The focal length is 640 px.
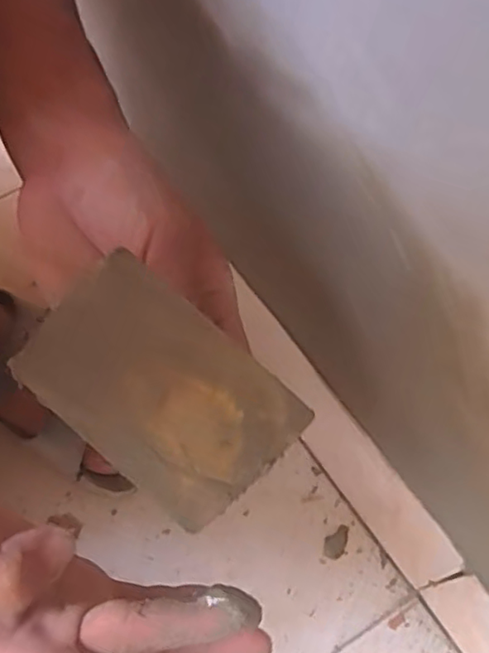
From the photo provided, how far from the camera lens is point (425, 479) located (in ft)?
1.25

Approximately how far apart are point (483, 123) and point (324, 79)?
0.276 ft

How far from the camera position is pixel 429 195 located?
0.27 metres

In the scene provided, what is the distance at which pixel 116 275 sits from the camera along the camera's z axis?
8.44 inches

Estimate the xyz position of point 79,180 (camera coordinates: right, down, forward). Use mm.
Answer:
(-67, -57, 258)

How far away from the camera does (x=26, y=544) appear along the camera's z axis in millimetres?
219

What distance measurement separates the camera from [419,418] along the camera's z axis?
351 millimetres

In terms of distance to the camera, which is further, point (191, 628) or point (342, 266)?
point (342, 266)

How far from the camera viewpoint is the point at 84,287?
213 mm

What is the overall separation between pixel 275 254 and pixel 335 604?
260 millimetres

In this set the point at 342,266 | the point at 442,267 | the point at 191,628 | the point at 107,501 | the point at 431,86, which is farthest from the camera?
the point at 107,501

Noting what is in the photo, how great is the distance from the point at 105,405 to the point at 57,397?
18mm

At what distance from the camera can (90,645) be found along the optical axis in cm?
22.2

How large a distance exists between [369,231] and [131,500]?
0.925ft

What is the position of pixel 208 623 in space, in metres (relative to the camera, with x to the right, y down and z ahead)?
(-0.013, 0.104, 0.213)

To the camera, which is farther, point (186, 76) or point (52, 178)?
point (186, 76)

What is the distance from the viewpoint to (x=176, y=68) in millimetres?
404

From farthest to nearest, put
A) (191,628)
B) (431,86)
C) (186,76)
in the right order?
(186,76) > (431,86) > (191,628)

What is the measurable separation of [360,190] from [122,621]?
0.21 metres

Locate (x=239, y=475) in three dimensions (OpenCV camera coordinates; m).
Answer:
(-0.003, 0.062, 0.257)

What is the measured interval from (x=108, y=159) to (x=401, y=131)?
0.383 feet

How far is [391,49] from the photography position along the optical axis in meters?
0.26
